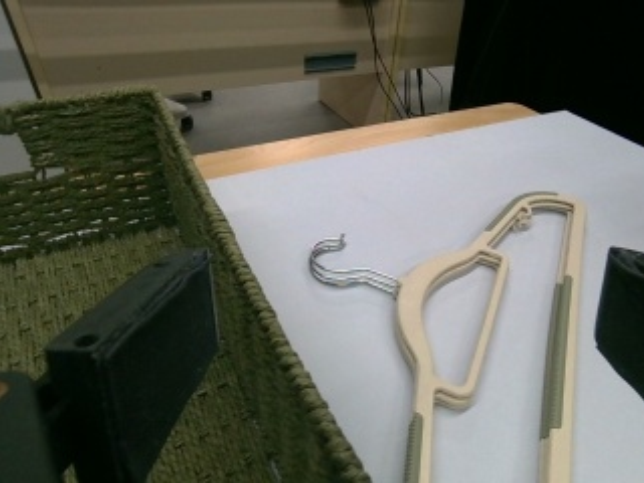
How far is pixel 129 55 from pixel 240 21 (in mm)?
345

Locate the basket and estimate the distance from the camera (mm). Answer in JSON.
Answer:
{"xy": [85, 172], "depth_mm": 344}

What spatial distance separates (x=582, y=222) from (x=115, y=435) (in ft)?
1.50

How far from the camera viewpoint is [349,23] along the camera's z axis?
1.55m

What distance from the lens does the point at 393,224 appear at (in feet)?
1.36

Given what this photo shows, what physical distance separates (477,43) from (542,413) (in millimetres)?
1462

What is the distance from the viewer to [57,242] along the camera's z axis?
359 millimetres

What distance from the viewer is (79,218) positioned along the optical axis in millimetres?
360

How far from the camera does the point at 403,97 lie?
6.560ft

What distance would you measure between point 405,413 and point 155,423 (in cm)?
21.6

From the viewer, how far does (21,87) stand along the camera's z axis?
1218 mm

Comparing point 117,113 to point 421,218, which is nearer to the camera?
point 117,113

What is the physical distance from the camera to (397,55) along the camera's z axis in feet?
5.54

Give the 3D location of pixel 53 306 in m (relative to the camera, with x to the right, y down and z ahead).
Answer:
(-0.183, 0.045, 0.315)

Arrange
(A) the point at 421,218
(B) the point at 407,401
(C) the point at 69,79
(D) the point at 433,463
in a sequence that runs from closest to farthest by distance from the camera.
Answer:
(D) the point at 433,463 → (B) the point at 407,401 → (A) the point at 421,218 → (C) the point at 69,79

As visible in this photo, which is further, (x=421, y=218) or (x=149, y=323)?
(x=421, y=218)

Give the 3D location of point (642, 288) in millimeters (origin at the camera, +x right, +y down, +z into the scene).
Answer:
(60, 9, 76)

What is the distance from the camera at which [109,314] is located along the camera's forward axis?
7.1 centimetres

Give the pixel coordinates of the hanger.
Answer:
(560,302)
